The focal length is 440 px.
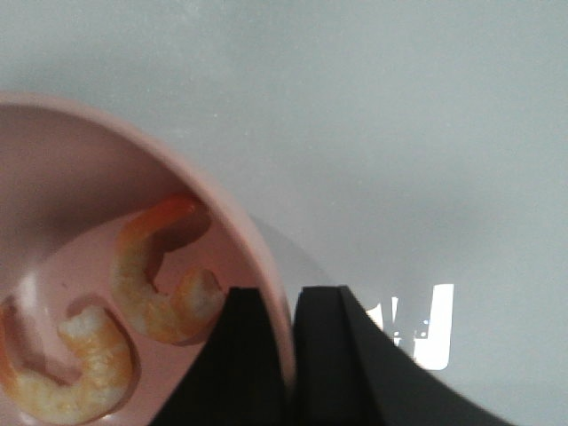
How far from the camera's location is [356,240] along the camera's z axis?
0.539 ft

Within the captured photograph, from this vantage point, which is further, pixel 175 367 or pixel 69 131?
pixel 175 367

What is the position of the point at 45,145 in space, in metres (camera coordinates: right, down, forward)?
(-0.068, -0.016, 0.126)

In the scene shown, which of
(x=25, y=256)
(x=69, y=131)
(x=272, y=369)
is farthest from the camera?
(x=25, y=256)

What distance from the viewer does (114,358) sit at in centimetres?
15.0

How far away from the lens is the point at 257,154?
0.164 metres

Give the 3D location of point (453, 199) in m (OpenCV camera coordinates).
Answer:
(0.062, -0.001, 0.159)

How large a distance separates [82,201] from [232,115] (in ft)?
0.197

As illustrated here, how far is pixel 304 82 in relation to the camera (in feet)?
0.525

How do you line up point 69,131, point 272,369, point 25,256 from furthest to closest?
1. point 25,256
2. point 69,131
3. point 272,369

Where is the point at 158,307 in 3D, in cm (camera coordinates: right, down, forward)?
(-4.2, 3.6, 15.0)

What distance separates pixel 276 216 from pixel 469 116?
0.255 ft

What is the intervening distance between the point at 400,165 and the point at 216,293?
8.0 centimetres

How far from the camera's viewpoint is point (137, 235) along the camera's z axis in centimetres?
14.5

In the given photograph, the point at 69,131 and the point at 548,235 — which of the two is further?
the point at 548,235

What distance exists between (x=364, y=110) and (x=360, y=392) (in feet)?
0.355

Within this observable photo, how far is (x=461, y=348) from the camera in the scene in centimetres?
16.4

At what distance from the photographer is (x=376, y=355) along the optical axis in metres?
0.079

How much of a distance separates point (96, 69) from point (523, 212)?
0.543 ft

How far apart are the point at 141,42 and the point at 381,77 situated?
0.089 m

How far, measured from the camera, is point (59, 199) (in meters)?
0.141

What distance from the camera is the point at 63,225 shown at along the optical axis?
0.489 ft

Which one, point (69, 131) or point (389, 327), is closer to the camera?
point (69, 131)
